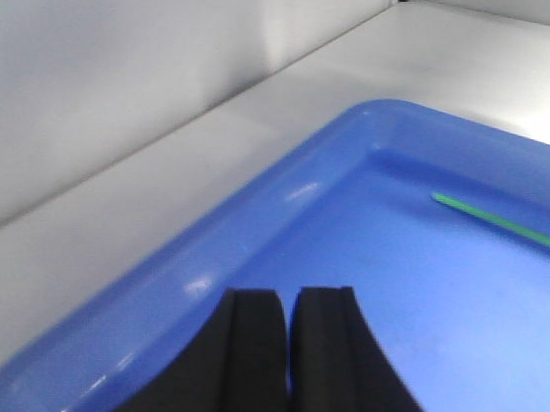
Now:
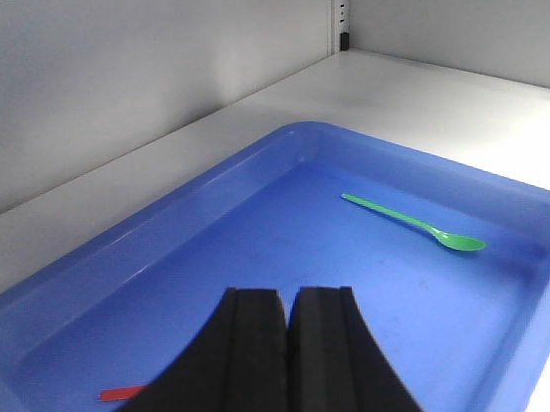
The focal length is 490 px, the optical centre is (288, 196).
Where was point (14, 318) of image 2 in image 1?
[44, 381]
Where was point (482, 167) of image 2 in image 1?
out of view
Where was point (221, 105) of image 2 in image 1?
[267, 74]
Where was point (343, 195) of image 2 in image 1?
[434, 196]
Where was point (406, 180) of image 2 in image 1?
[515, 178]
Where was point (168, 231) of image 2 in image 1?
[225, 249]
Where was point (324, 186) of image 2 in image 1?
[406, 183]
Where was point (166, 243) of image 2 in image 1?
[223, 264]
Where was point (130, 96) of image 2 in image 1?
[164, 69]
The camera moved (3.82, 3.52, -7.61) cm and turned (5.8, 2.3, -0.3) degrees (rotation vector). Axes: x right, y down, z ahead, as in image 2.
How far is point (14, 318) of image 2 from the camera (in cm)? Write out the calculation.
In image 1: (44, 381)
Lens distortion: small
Without the rotation = (44, 381) rotated by (-5.8, -2.3, 0.3) degrees = (6, 444)
Disparity in y = 444 − 318 = 126 px
Pixels from centre = 444 − 196 = 248 px
Depth = (focal length × move down − pixels from centre × move ahead) ÷ disparity = (490 × 3.52 − 248 × (-7.61)) ÷ 126 = (1724.8 − (-1887.28)) ÷ 126 = 3612.08 ÷ 126 = 28.7 cm
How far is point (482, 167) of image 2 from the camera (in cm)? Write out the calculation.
In image 1: out of view, so can't triangulate
Depth ≈ 44.7 cm
